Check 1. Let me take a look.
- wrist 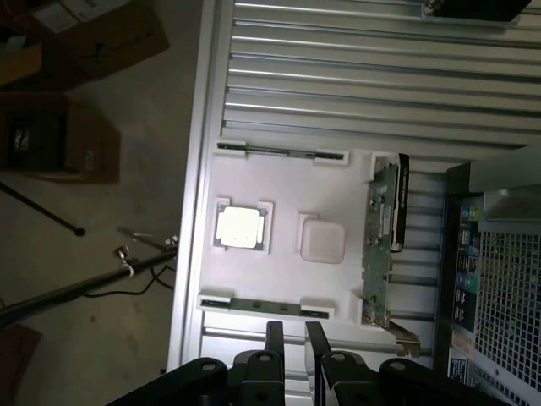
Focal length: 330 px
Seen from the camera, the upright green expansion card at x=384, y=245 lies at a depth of 11.9 in.
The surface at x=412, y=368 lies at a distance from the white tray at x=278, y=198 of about 10.9 in.
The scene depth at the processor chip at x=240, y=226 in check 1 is 14.1 in.
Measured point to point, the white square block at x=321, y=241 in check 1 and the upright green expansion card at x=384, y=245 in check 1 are 4.1 in apart.
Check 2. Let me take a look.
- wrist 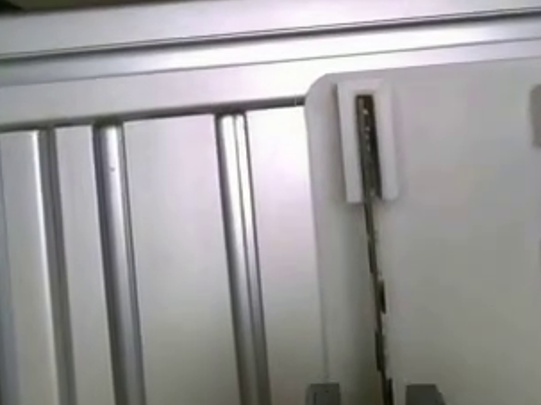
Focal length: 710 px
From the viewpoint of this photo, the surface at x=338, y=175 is 8.5 in away.
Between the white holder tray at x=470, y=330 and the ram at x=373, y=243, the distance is 1.9 in.
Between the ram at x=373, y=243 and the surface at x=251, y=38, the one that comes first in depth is the ram at x=373, y=243.
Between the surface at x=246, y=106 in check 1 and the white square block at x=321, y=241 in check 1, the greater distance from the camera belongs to the surface at x=246, y=106 in check 1.
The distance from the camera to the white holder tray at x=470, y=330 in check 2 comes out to 8.5 in.
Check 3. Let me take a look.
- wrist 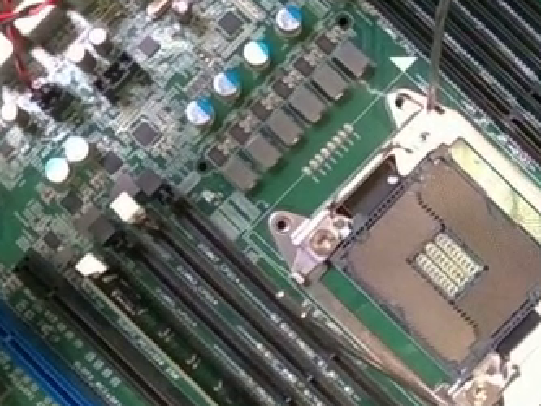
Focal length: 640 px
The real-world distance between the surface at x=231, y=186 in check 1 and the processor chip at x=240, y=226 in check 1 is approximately 1.9 in.
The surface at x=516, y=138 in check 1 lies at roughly 14.8 in from the camera.
